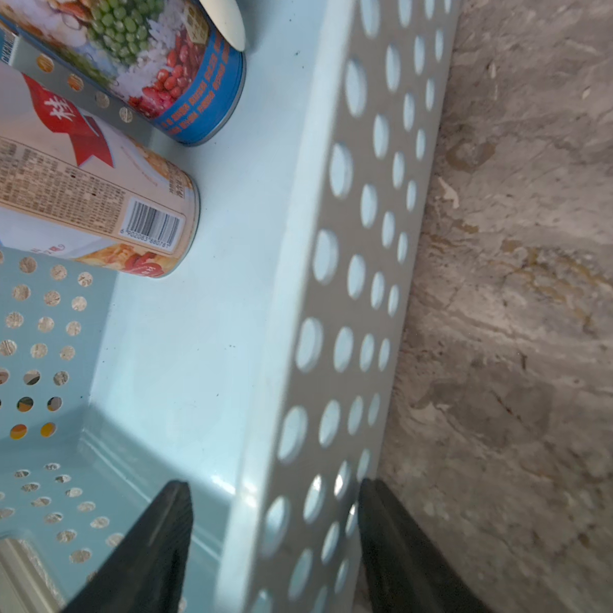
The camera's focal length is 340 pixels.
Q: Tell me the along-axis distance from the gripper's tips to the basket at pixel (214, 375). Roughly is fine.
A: About 7 cm.
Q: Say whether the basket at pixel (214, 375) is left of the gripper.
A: Yes.
